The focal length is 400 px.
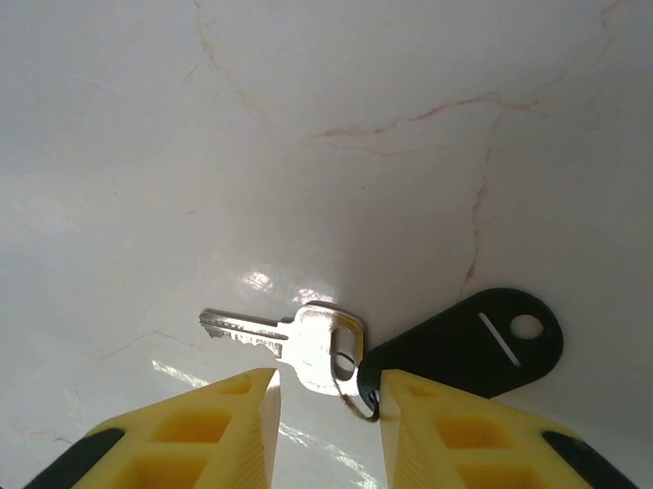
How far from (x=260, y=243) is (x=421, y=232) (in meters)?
0.042

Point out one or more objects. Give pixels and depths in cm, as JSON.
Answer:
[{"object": "silver key", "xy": [296, 341], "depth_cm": 10.9}, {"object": "table", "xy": [408, 153], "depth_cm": 8.4}]

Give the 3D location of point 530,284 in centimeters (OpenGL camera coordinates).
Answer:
(4.2, -0.8, -8.1)

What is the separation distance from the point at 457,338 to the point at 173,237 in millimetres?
83

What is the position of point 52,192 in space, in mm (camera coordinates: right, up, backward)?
(-93, 18, -137)

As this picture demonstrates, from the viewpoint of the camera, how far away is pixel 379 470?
110 millimetres

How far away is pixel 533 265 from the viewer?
0.263 ft

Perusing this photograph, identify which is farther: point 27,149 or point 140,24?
point 27,149

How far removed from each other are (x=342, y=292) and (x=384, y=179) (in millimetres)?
30

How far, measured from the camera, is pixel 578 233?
75 millimetres

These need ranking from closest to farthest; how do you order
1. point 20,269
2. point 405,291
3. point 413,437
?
point 413,437 → point 405,291 → point 20,269

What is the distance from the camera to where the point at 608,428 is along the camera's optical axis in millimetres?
82

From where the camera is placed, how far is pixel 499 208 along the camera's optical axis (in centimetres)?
8.0

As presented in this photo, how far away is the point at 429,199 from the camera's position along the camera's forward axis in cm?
8.5

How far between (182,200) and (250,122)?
0.032m

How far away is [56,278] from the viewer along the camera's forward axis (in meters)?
0.149

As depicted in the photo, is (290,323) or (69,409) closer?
(290,323)

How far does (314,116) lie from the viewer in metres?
0.091
